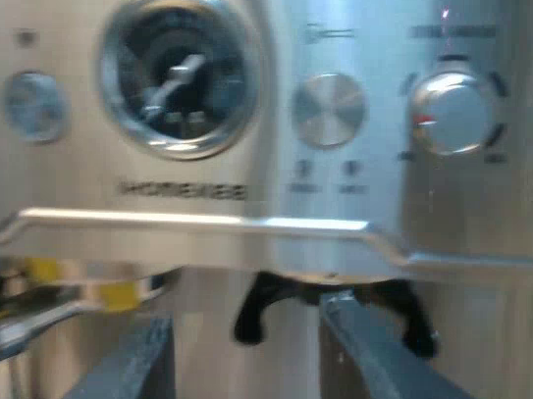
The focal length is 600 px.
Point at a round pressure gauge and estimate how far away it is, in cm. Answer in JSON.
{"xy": [175, 73], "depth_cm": 17.2}
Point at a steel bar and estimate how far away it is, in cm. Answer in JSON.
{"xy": [209, 225], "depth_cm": 18.0}
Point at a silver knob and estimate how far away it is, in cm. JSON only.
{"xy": [451, 112], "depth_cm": 15.5}
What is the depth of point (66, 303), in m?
0.231
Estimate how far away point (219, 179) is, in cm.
17.6
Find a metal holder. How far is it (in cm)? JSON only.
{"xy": [32, 324], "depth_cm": 21.8}
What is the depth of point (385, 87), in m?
0.160
